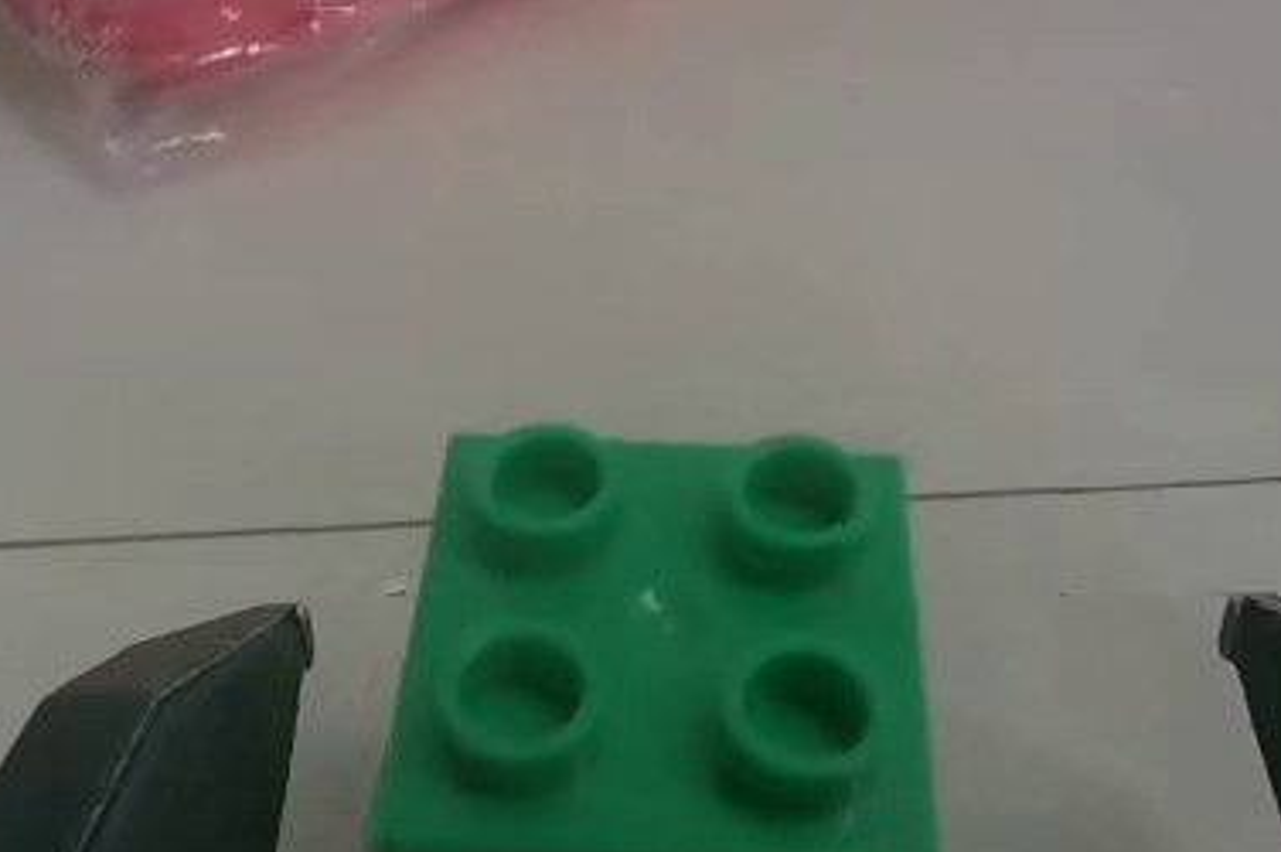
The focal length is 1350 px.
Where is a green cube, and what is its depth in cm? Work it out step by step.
Location: (669, 751)
Edges: (390, 734), (930, 774)
Span in pixels = sqrt((930 - 390)^2 + (774 - 734)^2) = 541 px
True span: about 3.2 cm
Distance from the camera = focal length * true span / span in pixels = 1350 * 3.2 / 541 = 8.0 cm
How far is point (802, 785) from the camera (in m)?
0.075
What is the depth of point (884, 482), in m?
0.092
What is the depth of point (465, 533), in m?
0.090
